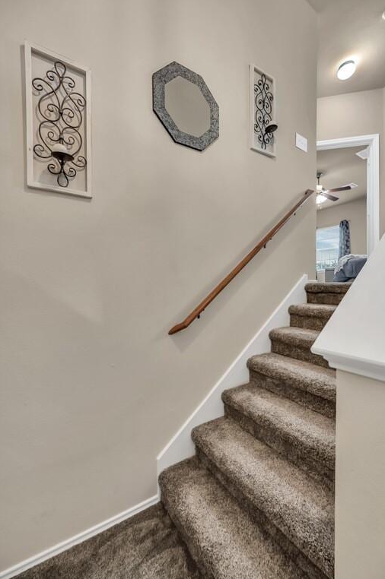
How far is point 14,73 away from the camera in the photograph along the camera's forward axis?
3.38ft

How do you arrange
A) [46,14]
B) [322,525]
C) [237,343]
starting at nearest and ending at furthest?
[322,525]
[46,14]
[237,343]

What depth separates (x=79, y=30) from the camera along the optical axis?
117 centimetres

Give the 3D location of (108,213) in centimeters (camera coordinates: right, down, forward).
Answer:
(-42, -38, 126)

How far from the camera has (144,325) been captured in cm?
138

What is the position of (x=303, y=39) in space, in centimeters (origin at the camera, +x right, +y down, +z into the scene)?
(96, -215, 220)

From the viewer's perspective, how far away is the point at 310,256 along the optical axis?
91.0 inches

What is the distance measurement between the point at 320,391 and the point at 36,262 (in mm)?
1481

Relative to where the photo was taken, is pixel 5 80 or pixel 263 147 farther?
pixel 263 147

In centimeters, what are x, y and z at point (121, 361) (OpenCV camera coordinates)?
(-37, 37, 131)

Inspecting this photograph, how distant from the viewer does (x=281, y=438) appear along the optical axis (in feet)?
3.99

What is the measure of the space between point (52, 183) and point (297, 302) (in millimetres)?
1915

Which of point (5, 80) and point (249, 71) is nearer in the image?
point (5, 80)

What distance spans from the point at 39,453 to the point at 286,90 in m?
2.88

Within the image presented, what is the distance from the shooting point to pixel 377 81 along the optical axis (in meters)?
3.12

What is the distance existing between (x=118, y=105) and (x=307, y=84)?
1.87 m

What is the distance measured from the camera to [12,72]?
3.36 feet

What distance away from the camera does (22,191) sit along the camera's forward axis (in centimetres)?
106

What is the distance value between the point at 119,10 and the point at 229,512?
8.00ft

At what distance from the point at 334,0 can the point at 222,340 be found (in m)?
3.05

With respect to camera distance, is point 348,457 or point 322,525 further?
point 322,525

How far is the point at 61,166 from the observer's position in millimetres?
1138

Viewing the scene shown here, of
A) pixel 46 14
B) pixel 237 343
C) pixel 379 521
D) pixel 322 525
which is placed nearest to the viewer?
pixel 379 521
